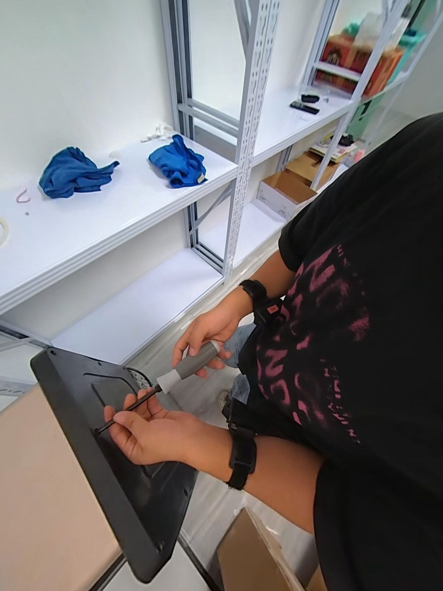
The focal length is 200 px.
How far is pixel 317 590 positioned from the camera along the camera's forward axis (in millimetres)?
732

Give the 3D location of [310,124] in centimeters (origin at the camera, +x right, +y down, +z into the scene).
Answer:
(49.0, -93.8, 109.3)

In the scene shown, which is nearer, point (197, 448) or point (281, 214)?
point (197, 448)

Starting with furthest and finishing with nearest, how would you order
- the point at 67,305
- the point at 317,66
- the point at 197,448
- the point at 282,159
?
the point at 282,159 → the point at 317,66 → the point at 67,305 → the point at 197,448

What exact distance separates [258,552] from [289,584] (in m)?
0.174

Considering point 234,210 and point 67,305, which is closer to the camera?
point 234,210

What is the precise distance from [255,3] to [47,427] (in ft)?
3.212

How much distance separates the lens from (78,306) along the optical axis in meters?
1.192

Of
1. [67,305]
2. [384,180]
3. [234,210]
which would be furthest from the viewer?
[67,305]

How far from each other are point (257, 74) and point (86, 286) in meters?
1.259

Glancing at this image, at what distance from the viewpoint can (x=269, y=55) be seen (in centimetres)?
61.5

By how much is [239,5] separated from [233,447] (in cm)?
100.2

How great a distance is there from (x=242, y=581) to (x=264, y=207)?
2.104 meters

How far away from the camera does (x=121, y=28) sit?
487 millimetres

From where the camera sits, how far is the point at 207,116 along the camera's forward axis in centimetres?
80.9

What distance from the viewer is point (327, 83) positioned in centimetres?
139.1

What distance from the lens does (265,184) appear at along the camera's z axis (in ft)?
5.798

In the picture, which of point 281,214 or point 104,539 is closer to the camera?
point 104,539

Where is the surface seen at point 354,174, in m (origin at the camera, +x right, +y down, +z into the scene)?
(0.169, -0.153, 0.253)

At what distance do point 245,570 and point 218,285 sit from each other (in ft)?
4.297

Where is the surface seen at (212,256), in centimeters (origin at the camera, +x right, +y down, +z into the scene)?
(-7.1, -30.0, 154.6)

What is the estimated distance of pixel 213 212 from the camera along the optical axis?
1340 mm

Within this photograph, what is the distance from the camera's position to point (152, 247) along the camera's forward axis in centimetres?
135.7
